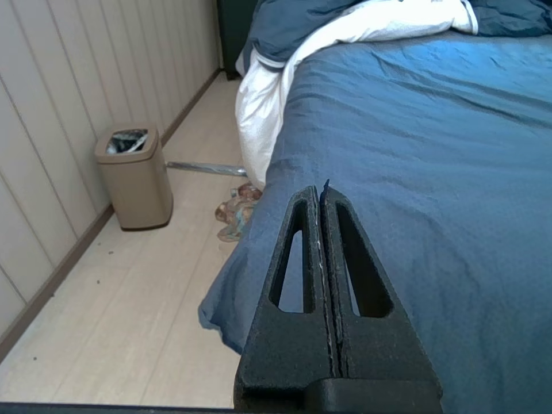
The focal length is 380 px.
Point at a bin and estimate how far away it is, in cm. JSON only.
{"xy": [132, 170], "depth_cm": 95.7}
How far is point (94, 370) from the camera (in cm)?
74.2
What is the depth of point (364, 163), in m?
0.446
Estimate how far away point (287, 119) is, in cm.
59.9
